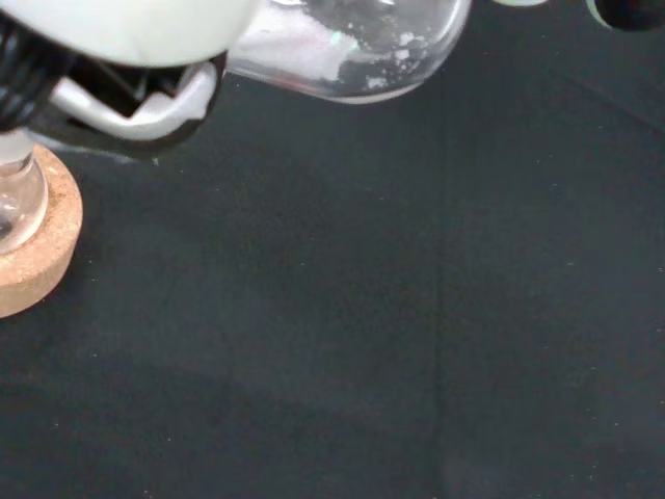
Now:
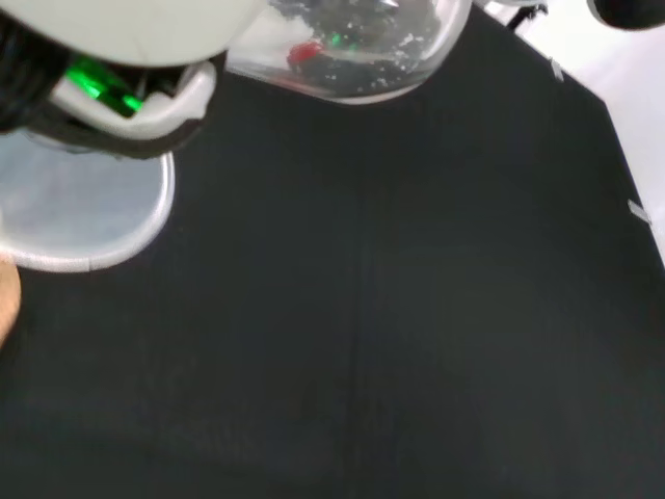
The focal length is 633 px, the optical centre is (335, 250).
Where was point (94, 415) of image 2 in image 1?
[164, 344]
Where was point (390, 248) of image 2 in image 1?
[478, 186]
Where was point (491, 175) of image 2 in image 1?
[590, 111]
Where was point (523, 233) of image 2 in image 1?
[628, 172]
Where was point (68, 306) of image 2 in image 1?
[135, 234]
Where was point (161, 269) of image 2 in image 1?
[231, 200]
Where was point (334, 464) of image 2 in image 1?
[424, 407]
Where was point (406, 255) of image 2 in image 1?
[497, 192]
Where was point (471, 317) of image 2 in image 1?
[573, 260]
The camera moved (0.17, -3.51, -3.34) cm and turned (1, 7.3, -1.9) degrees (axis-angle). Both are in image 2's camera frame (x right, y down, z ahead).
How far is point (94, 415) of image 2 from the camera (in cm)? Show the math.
Match in image 1: (164, 344)
Lens distortion: small
Without the rotation = (164, 344) rotated by (-1, -7.3, 1.9) degrees = (70, 352)
Shift in y = 352 - 415 = -63 px
Pixels from centre = 352 - 250 = 102 px
Depth = (focal length · move down - pixels from centre · move ahead) / shift = (633 · (-3.51) - 102 · (-3.34)) / (-63) = (-2221.83 - (-340.68)) / (-63) = -1881.15 / (-63) = 29.9 cm
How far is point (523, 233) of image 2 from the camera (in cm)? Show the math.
Match in image 1: (628, 172)
Lens distortion: small
Without the rotation = (628, 172) rotated by (-1, -7.3, 1.9) degrees = (537, 195)
Shift in y = 195 - 233 = -38 px
Pixels from centre = 195 - 250 = -55 px
Depth = (focal length · move down - pixels from centre · move ahead) / shift = (633 · (-3.51) - (-55) · (-3.34)) / (-38) = (-2221.83 - 183.7) / (-38) = -2405.53 / (-38) = 63.3 cm
